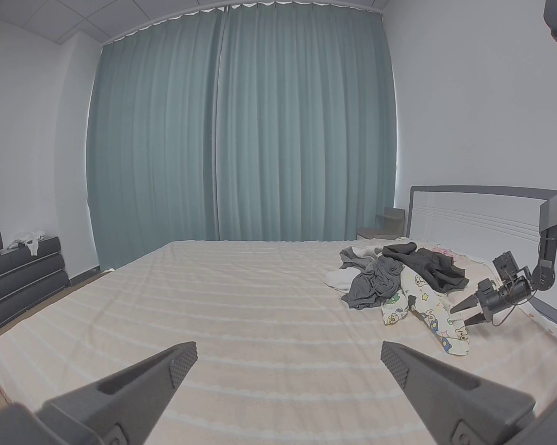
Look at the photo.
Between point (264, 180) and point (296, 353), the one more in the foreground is point (296, 353).
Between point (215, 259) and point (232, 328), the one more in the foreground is point (232, 328).
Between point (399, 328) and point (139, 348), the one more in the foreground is point (139, 348).
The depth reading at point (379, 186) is 178 centimeters.
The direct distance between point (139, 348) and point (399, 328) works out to 68 centimeters.
